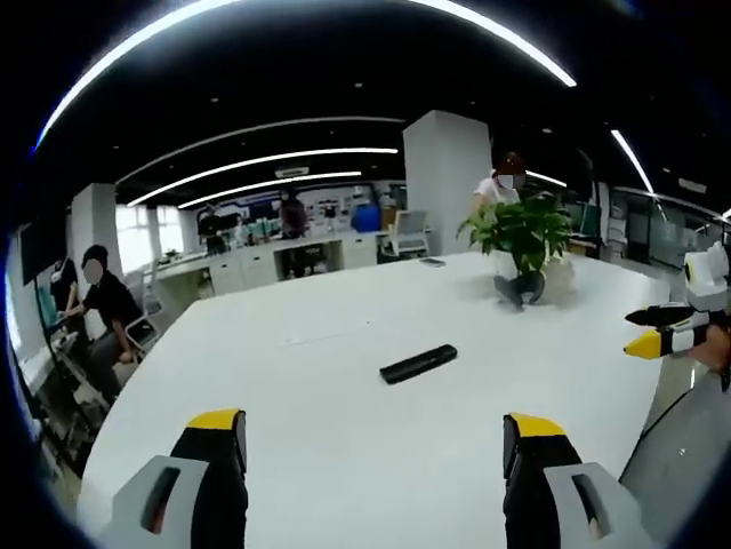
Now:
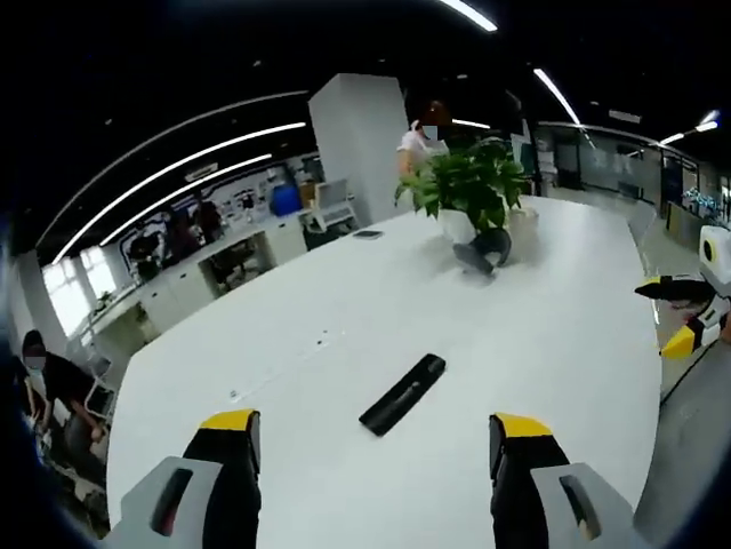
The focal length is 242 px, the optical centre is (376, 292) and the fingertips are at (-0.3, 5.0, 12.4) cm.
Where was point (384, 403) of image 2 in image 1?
[403, 365]
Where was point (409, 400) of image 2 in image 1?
[423, 368]
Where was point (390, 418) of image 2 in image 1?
[405, 374]
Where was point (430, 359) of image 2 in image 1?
[447, 348]
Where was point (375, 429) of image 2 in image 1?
[390, 380]
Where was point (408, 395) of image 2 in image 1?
[423, 364]
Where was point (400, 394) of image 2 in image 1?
[417, 362]
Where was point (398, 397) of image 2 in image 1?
[415, 364]
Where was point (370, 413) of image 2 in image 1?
[390, 368]
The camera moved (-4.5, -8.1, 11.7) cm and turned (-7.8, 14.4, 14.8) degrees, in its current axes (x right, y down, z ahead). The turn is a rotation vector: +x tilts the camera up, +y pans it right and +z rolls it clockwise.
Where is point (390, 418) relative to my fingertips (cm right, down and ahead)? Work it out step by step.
Match in image 1: (405, 374)
Lens distortion: too large to triangulate
Depth: about 28.3 cm
Right of the camera: about 1.7 cm
Down from the camera: about 16.2 cm
Offset = (right, down, depth) - fingertips = (1.7, 16.2, 28.3) - (-0.3, 5.0, 12.4) = (2.0, 11.2, 15.9) cm
If I closed now, would that point be between the fingertips? no
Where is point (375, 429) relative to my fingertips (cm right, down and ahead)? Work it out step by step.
Match in image 1: (390, 380)
Lens distortion: too large to triangulate
Depth: about 27.1 cm
Right of the camera: about -0.2 cm
Down from the camera: about 17.2 cm
Offset = (right, down, depth) - fingertips = (-0.2, 17.2, 27.1) - (-0.3, 5.0, 12.4) = (0.1, 12.2, 14.7) cm
If I closed now, would that point be between the fingertips? no
